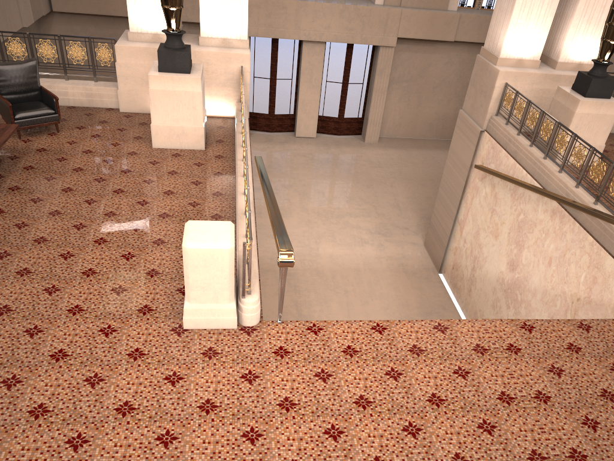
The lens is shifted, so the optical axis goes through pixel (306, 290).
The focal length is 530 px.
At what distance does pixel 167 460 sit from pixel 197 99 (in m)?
5.02

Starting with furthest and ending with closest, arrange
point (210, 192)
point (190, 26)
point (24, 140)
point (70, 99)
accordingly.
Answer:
point (190, 26) → point (70, 99) → point (24, 140) → point (210, 192)

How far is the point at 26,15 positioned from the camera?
11668 millimetres

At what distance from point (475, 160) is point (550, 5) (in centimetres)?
252

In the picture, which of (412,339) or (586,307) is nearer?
(412,339)

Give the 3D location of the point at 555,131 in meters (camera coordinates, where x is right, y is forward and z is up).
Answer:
(3.39, 7.20, 2.18)

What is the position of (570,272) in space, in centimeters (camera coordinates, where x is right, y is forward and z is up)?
(333, 668, 24)

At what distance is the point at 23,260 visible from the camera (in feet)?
16.2

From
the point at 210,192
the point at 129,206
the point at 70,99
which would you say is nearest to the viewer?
the point at 129,206

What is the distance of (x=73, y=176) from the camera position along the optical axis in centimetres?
635

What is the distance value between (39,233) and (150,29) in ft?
13.4

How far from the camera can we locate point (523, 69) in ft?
28.2

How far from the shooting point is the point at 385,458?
355cm

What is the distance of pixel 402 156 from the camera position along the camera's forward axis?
15412 mm

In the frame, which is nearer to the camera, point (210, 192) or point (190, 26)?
point (210, 192)

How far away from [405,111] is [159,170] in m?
11.4

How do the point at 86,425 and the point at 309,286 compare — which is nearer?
the point at 86,425

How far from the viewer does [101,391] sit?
3796mm

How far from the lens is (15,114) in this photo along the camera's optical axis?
6.86m

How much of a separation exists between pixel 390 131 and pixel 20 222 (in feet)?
43.0

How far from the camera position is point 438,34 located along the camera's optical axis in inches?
562

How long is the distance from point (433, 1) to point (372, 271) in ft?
27.5

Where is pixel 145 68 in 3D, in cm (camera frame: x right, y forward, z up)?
(-239, 781, 329)
